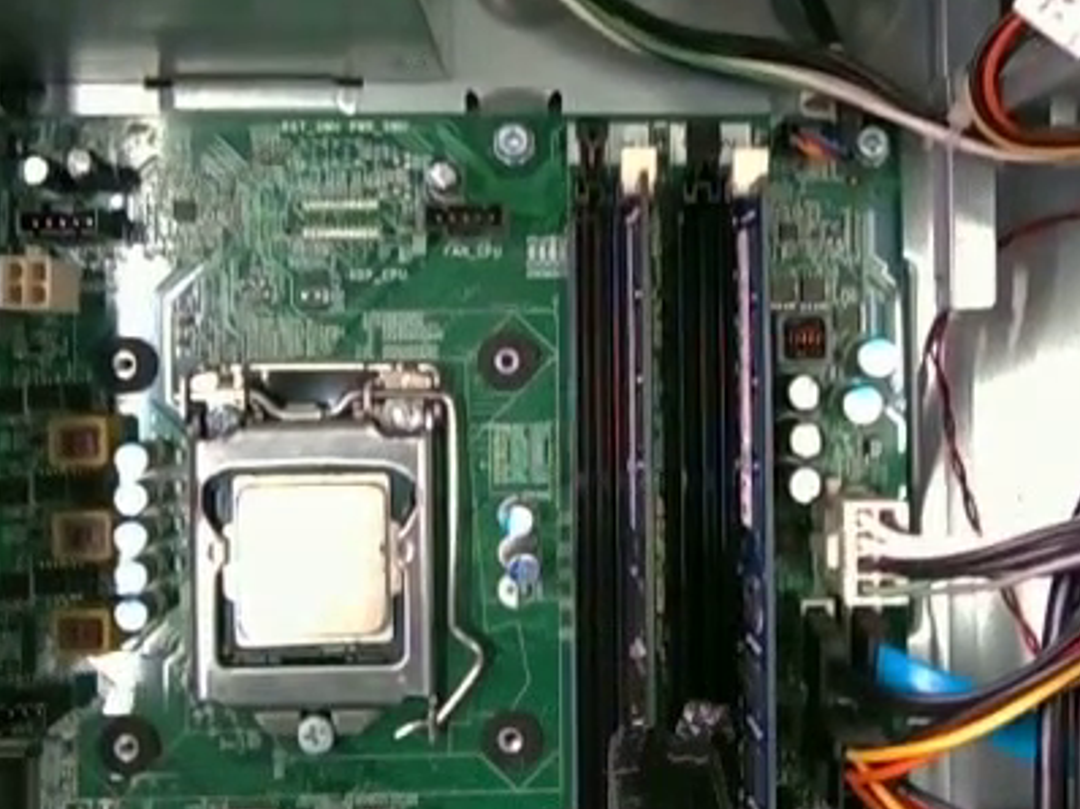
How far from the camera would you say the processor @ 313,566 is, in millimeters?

206

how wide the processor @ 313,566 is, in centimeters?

3

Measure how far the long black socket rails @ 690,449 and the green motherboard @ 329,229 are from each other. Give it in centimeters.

8

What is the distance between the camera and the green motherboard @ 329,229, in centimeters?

21

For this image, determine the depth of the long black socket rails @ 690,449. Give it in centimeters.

21

